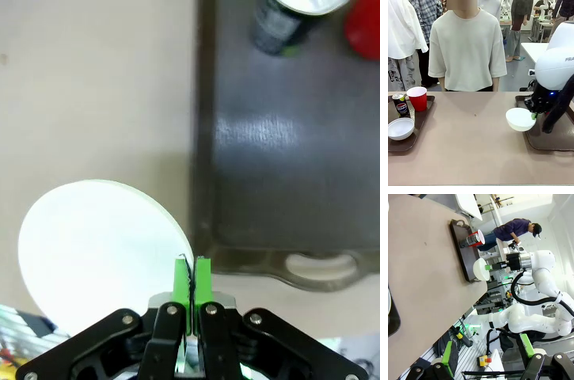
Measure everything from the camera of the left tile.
### What depth does the camera see the bowl seen at (99, 253) at? Answer in a sentence.
That's 180 millimeters.

### depth from camera for the spot at (180, 159)
Tell me briefly.
Close to 278 millimeters.

### In the actual world, the black can seen at (280, 27) is how far from the tray seen at (312, 158)? Tell me briefly.
Looks like 137 millimeters.

### What's the distance from my viewpoint to the tray seen at (312, 158)? Tell me briefly.
260 millimeters from the camera.

### Is the black can seen at (280, 27) nearer the camera than the spot at (333, 246), or is it the reverse? Tell me briefly.
Going with the black can seen at (280, 27).

### is the spot at (311, 27) nearer to camera compared to the spot at (128, 32)
Write 1 for yes and 0 for no.
1

### Could you estimate how far the spot at (372, 187) is from the camera? Answer in a sentence.
It's 260 millimeters away.

### At what distance from the camera does the spot at (358, 347) appear? Answer in a sentence.
I'd estimate 1345 millimeters.

